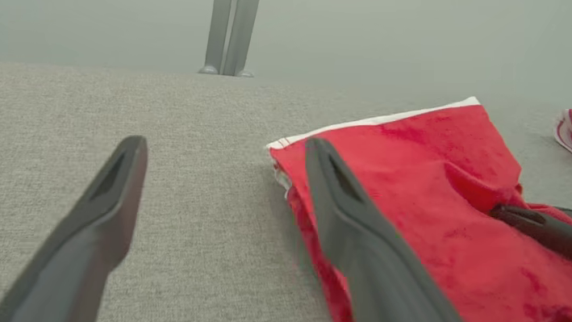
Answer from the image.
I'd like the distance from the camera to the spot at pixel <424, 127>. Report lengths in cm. 28cm
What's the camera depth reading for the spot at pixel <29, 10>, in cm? 56cm
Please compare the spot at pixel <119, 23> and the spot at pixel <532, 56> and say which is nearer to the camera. The spot at pixel <119, 23>
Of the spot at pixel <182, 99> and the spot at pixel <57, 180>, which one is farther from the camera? The spot at pixel <182, 99>
